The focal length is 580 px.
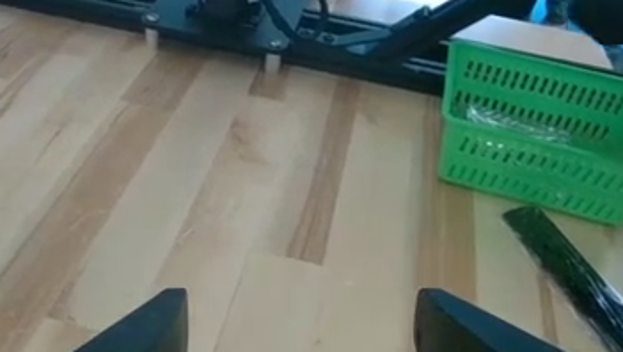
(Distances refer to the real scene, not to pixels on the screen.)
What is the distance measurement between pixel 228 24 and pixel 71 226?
239 millimetres

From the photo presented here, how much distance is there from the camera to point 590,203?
398 millimetres

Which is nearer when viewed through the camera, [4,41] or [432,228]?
[432,228]

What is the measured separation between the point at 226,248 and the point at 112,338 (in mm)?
262

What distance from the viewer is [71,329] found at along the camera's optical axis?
0.277m

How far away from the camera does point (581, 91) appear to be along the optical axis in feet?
1.498

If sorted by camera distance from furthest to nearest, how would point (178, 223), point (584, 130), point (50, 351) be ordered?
point (584, 130)
point (178, 223)
point (50, 351)

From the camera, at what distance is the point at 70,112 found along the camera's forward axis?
411mm

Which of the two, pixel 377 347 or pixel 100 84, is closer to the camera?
pixel 377 347

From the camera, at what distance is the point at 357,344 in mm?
301

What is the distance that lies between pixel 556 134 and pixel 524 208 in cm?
9.5

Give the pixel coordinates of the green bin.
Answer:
(547, 128)

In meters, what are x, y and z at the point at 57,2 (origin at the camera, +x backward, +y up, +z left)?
(-0.511, 0.157, 0.230)

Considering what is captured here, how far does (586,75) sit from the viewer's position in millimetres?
451

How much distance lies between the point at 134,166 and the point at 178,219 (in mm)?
59

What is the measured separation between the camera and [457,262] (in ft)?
1.179

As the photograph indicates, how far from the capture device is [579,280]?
361mm

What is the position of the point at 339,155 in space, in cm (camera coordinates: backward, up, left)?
(-42.2, 1.4, -2.0)
